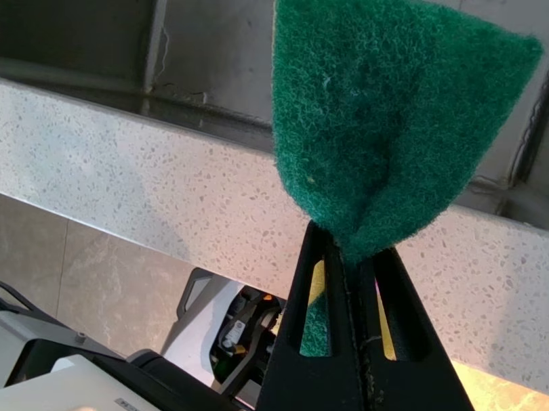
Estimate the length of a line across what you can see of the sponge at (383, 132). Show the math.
True span ≈ 5.1 cm
Opposite edges: (272, 132), (499, 132)
Apparent span = 499 - 272 = 227 px
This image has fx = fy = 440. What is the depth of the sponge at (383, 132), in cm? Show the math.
Depth = focal length × true span / apparent span = 440 × 5.1 / 227 = 9.9 cm
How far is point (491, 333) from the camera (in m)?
0.295
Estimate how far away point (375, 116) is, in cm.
9.9
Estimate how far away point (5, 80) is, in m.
0.401
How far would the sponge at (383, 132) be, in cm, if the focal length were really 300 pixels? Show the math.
Depth = focal length × true span / apparent span = 300 × 5.1 / 227 = 6.7 cm
